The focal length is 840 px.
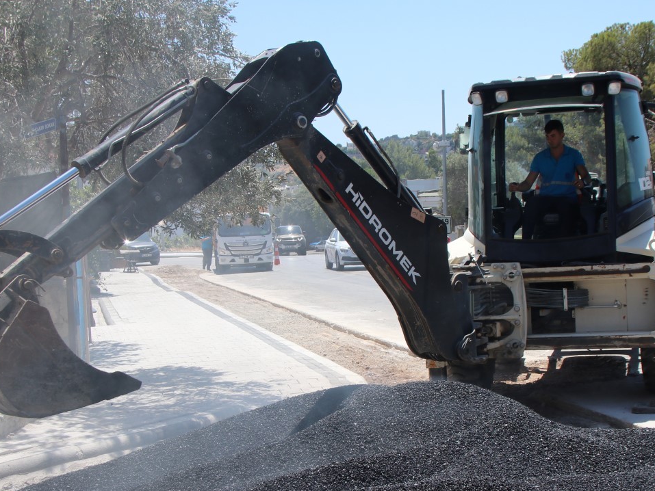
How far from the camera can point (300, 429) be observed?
240 inches

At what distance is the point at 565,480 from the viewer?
4.76 m

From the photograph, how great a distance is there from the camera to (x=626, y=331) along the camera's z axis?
23.9ft

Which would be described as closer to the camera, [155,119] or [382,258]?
[155,119]

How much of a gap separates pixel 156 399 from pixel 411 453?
4276 mm

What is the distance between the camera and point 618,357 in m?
9.73

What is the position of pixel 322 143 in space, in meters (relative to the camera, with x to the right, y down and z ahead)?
(-0.03, -0.69, 5.79)

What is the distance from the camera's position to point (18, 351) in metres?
4.33

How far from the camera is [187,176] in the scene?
5.05m

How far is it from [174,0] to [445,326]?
212 inches

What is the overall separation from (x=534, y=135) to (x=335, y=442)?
4230mm

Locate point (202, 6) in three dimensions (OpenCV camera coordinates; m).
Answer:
(-1.41, -2.75, 10.05)

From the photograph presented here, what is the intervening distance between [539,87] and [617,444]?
3504mm

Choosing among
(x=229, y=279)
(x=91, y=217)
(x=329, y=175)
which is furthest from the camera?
(x=229, y=279)

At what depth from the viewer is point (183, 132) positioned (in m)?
5.19

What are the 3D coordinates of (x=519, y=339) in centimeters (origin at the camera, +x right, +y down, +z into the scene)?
(165, 81, 707)

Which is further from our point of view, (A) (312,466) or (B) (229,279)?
(B) (229,279)

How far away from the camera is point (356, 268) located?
3236cm

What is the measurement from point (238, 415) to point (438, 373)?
2114mm

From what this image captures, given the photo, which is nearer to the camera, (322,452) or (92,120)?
(322,452)

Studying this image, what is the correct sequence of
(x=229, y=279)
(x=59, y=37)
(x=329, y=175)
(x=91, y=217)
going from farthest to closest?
(x=229, y=279)
(x=59, y=37)
(x=329, y=175)
(x=91, y=217)

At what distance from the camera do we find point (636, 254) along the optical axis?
7192 millimetres

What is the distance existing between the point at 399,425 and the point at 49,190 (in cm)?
270
